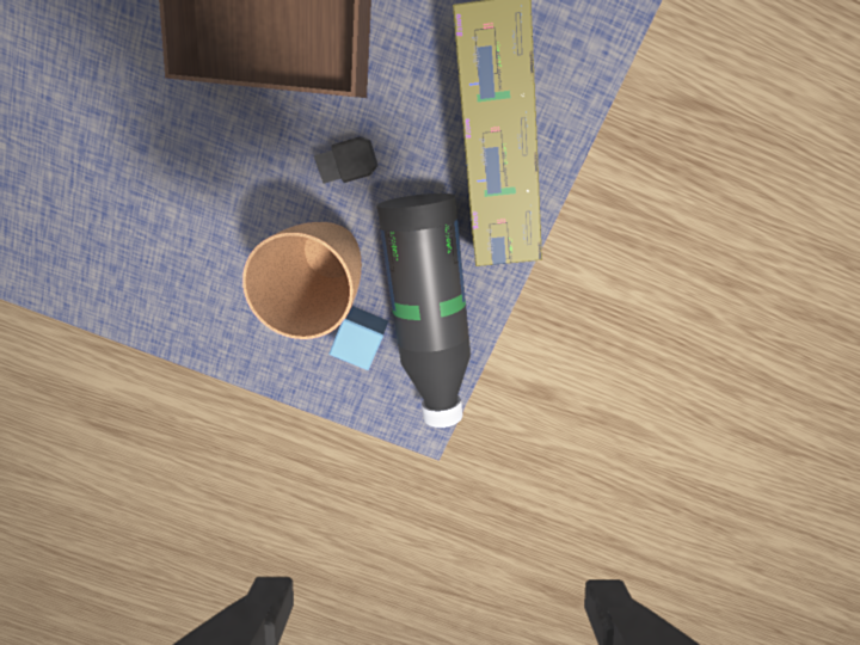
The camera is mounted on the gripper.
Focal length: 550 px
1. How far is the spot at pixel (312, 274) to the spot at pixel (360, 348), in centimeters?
6.6
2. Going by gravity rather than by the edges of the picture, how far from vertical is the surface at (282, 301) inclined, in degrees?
5
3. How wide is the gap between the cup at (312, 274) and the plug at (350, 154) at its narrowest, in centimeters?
2.6
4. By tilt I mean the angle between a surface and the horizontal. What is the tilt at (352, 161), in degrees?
0
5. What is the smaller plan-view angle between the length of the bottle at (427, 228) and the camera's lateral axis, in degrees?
83
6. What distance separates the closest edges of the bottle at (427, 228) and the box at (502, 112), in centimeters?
0.9
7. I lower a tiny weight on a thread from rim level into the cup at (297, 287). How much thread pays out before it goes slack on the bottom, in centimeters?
8.7
